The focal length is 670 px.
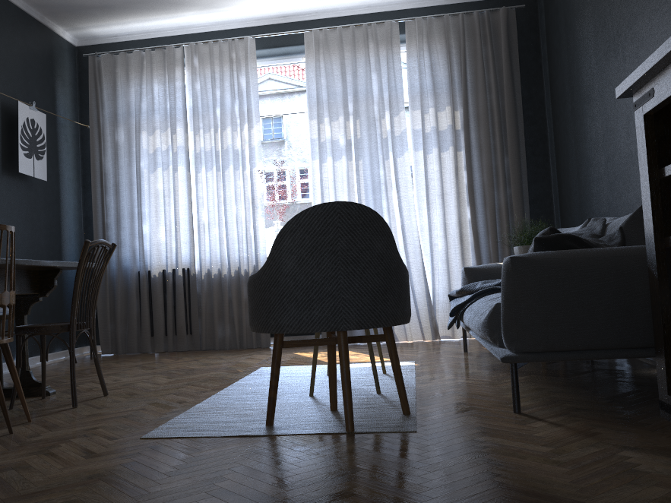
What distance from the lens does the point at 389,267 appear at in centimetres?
248

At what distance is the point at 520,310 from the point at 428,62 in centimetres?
380

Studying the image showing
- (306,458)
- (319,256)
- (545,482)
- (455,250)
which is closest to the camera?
(545,482)

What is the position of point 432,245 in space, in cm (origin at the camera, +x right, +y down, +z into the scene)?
(82, -5, 572)

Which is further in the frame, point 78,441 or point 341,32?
point 341,32

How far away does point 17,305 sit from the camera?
12.2 feet

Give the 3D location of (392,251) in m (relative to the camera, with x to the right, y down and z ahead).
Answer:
(0.21, 0.00, 2.49)

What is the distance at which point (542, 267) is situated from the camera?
248cm

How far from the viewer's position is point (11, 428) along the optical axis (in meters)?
2.66

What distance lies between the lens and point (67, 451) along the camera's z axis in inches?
90.4

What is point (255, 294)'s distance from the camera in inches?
99.7

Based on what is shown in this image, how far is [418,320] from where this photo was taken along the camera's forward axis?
5.67 metres

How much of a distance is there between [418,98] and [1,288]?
3.76 metres

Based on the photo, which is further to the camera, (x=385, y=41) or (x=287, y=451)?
(x=385, y=41)

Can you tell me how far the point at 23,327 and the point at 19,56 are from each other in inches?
122

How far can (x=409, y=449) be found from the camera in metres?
2.09

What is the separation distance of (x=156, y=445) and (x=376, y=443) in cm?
77

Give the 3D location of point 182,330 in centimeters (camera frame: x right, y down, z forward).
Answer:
(-136, 70, 596)

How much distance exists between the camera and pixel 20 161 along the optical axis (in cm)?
516

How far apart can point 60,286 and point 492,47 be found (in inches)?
168

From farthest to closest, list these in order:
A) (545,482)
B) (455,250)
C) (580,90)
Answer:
(455,250) > (580,90) > (545,482)

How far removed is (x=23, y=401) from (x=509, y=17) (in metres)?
4.82
